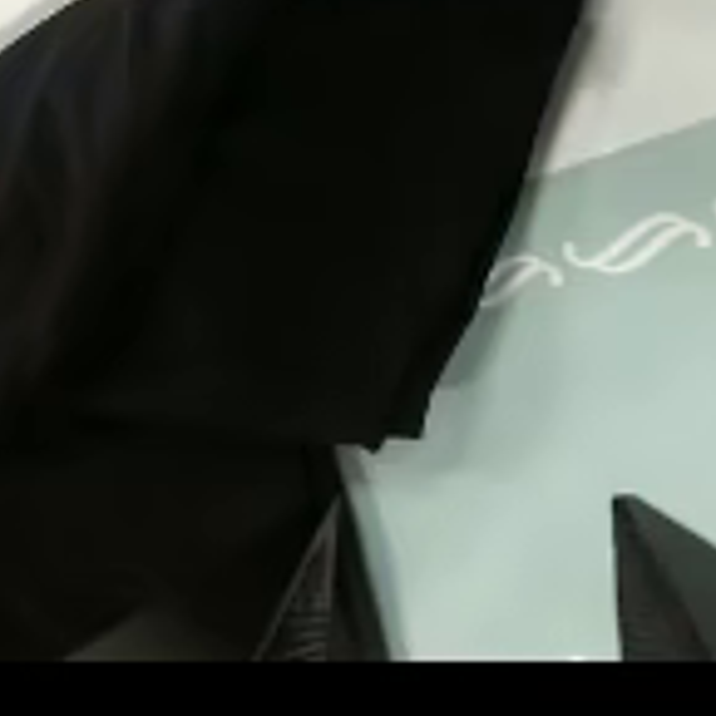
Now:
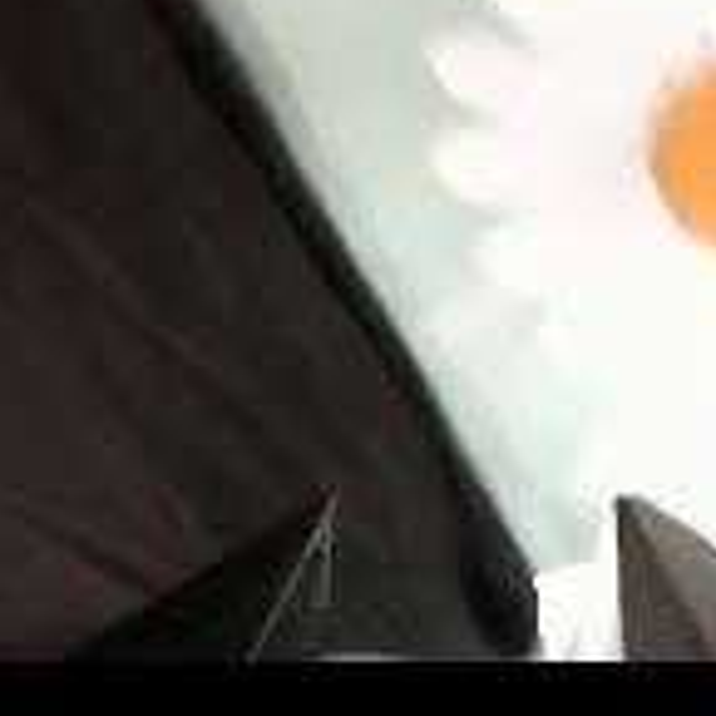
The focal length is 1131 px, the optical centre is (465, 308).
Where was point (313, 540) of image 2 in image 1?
on the gripper
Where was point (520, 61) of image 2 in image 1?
out of view
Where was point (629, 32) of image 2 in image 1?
out of view
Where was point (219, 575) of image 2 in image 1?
on the gripper
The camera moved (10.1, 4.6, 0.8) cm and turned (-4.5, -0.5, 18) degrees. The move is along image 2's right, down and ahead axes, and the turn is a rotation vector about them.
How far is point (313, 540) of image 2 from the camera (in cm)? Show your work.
Match in image 1: it moves with the camera, so can't triangulate
Estimated depth ≈ 17.1 cm
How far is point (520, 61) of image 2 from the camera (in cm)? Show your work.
Match in image 1: out of view, so can't triangulate
Estimated depth ≈ 20.2 cm
